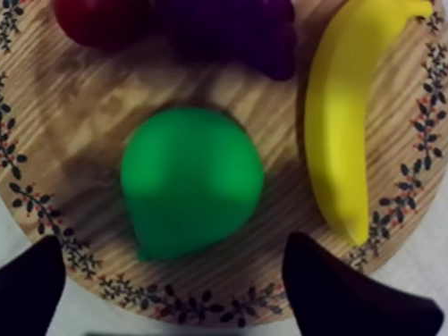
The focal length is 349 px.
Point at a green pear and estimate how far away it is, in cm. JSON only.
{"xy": [190, 179], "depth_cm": 13.8}
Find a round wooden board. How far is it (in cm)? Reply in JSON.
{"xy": [92, 99], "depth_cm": 19.1}
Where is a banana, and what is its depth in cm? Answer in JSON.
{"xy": [343, 117], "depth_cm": 14.8}
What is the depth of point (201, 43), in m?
0.168
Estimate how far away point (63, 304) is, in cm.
21.1
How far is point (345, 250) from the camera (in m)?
0.181
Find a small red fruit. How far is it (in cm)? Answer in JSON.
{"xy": [96, 19], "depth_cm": 15.0}
